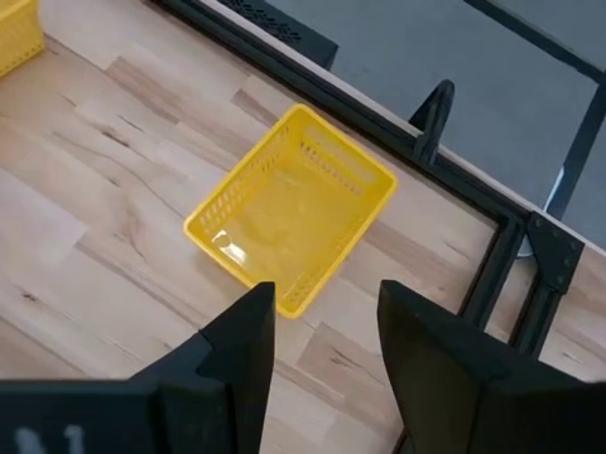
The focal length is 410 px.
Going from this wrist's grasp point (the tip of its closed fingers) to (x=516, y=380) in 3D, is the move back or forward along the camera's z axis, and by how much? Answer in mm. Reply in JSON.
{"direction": "back", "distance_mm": 50}

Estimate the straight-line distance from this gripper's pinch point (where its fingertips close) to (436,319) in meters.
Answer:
0.035

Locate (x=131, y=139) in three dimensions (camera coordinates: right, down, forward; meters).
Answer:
(-0.164, -0.084, 0.385)

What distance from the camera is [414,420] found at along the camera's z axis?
3.21 inches

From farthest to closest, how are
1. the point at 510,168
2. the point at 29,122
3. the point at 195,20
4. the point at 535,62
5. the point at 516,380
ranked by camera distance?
the point at 535,62
the point at 510,168
the point at 195,20
the point at 29,122
the point at 516,380

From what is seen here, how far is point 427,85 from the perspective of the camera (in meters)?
1.539

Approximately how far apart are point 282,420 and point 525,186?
4.762ft

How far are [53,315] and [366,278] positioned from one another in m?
0.274

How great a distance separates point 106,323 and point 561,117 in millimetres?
1816

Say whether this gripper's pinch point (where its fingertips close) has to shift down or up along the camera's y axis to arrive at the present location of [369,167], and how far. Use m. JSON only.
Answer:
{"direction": "up", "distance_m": 0.072}

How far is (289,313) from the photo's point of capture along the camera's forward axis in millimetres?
323

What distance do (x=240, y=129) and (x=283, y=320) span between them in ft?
0.632

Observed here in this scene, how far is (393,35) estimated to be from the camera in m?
1.579

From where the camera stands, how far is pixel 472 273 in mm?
410

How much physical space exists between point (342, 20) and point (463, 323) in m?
1.688

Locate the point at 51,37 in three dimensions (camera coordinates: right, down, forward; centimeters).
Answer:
(-25.4, -19.1, 39.9)

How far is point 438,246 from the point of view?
411 millimetres

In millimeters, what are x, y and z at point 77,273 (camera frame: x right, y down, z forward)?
(-193, 40, 341)

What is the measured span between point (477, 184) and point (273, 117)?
0.220 metres

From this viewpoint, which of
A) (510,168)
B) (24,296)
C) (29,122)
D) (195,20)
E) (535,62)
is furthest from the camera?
(535,62)

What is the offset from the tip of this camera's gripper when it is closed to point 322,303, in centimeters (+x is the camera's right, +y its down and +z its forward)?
(1.1, 5.1, 26.4)

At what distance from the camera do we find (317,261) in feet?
1.251

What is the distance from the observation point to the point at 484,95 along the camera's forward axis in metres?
1.579

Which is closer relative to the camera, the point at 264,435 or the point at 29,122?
the point at 264,435

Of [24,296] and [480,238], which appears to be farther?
[480,238]

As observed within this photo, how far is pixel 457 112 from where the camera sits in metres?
1.530

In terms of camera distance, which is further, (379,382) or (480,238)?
(480,238)
